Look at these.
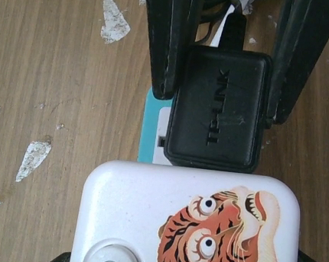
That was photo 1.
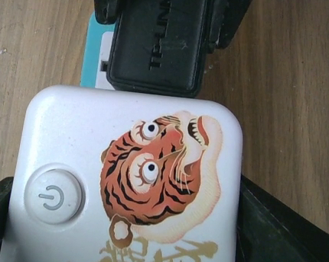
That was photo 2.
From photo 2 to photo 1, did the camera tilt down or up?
Up
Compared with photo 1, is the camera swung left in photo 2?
No
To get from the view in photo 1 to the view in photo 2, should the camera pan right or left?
Right
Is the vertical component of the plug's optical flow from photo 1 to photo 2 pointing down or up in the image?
Up
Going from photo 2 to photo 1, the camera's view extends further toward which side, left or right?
Left
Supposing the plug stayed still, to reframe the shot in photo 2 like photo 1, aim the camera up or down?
Up
